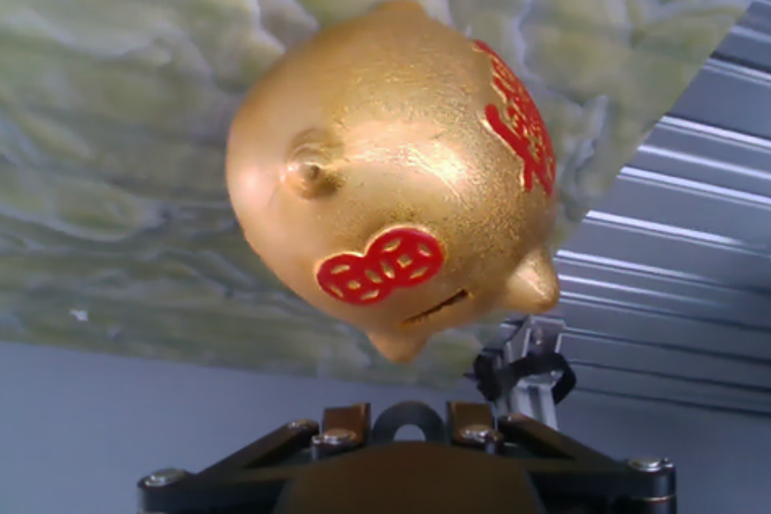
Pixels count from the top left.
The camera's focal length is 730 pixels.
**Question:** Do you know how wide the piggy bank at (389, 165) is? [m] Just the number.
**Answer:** 0.128

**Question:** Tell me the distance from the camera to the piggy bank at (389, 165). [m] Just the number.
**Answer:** 0.253

